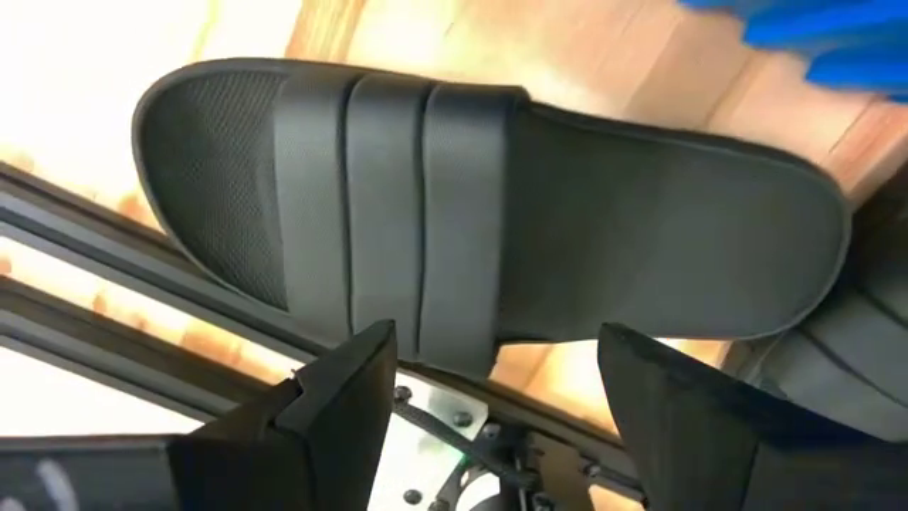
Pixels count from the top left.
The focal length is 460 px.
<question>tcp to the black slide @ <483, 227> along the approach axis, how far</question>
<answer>2.2 inches.</answer>
